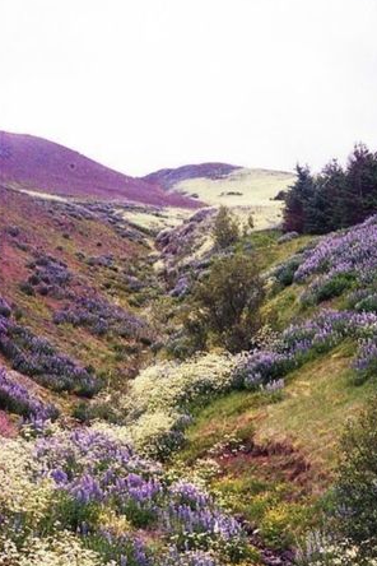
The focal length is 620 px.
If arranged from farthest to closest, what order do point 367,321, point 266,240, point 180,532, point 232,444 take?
point 266,240 > point 367,321 > point 232,444 > point 180,532

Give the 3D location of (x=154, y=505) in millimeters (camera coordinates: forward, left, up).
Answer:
(9192, 489, -3241)

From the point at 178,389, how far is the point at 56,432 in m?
4.32

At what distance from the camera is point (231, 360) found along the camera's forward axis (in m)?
17.5

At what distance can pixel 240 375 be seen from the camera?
633 inches

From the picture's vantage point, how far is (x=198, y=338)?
67.1 feet

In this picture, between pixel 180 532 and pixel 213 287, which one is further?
pixel 213 287

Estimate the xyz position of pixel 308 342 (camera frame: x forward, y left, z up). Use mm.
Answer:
(16231, -3142, -1543)

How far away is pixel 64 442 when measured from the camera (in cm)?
1161

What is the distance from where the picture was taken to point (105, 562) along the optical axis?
6.76 metres

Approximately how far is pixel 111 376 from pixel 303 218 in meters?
23.2

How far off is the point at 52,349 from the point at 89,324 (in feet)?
21.0

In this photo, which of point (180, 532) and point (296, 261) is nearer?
point (180, 532)

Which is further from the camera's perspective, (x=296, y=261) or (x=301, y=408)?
(x=296, y=261)

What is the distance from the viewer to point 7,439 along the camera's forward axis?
11081mm

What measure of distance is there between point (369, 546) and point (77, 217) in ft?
176

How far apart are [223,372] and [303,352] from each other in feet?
7.48

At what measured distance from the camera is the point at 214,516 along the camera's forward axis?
9131mm

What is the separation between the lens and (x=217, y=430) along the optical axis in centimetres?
1378

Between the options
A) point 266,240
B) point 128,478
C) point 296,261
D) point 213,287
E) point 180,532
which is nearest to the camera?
point 180,532

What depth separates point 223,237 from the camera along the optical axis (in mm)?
43519

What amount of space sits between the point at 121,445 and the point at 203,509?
3657 mm

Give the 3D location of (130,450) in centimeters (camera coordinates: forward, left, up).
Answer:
(1279, 117, -340)
